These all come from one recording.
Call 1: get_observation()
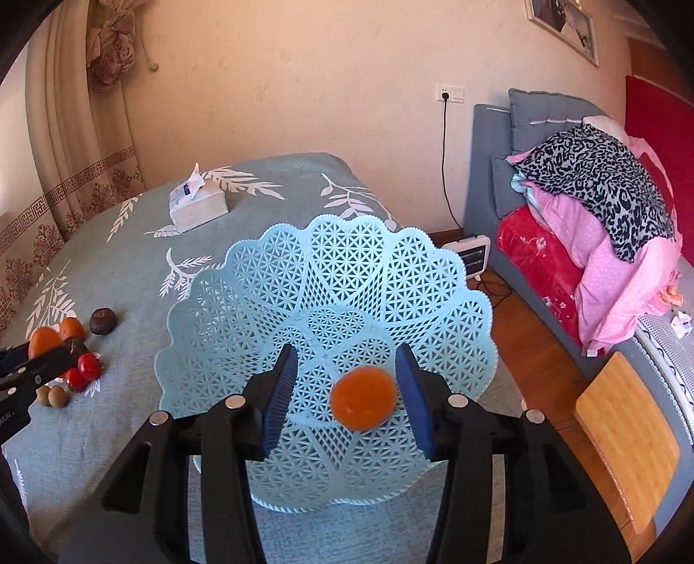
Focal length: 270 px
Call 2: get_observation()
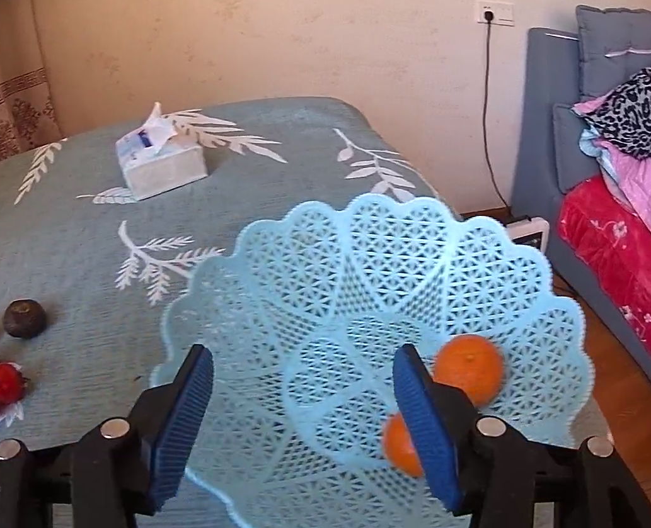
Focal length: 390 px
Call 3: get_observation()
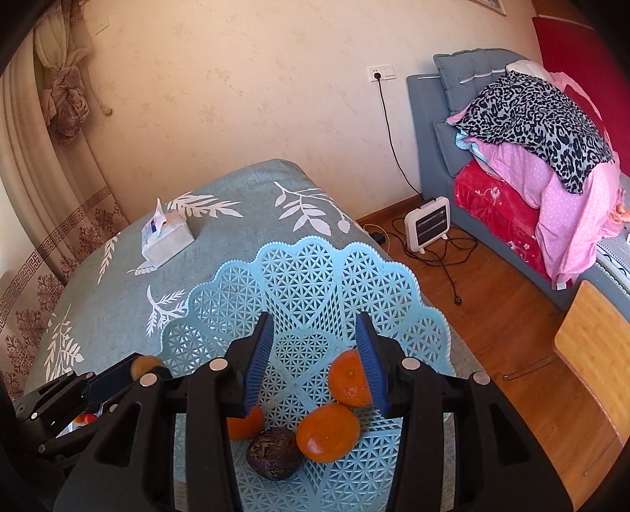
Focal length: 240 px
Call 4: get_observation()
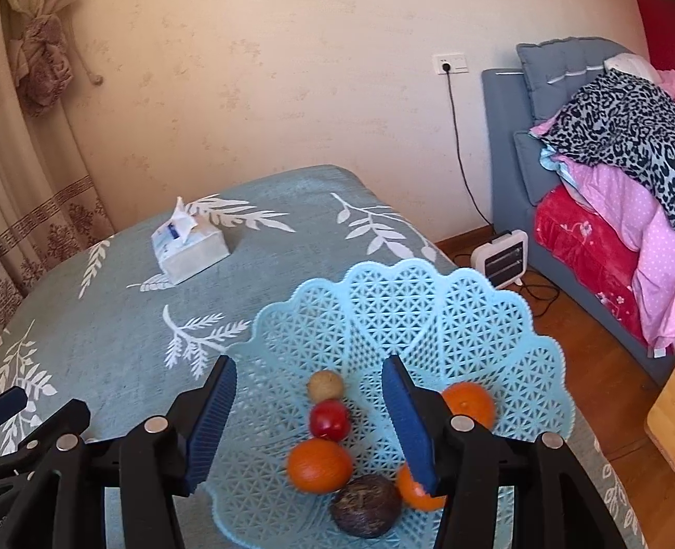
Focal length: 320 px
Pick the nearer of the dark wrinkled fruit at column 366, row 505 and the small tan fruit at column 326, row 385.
the dark wrinkled fruit
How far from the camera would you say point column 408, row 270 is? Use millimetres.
232 millimeters
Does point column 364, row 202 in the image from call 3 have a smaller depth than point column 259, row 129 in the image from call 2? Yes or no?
no
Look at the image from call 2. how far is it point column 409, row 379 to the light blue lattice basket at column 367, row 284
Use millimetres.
156 millimeters
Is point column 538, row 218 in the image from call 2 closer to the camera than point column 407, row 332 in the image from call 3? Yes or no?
no
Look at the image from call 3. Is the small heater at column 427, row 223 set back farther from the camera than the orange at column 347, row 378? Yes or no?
yes
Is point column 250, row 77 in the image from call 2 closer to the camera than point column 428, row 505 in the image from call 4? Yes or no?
no
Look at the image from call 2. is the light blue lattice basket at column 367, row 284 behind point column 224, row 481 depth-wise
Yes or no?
yes
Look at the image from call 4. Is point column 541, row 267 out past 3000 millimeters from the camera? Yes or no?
no
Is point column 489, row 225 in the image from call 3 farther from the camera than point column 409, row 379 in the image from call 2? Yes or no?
yes
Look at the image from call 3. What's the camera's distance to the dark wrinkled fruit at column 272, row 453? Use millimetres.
111 millimeters
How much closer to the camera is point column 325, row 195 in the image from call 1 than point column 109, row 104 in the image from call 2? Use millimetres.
607 millimeters
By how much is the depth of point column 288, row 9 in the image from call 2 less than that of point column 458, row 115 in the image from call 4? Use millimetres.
241 millimeters
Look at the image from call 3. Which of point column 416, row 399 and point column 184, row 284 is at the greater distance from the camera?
point column 184, row 284
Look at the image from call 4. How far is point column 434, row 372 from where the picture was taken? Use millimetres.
215 millimeters
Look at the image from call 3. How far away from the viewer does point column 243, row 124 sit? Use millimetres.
973 millimeters
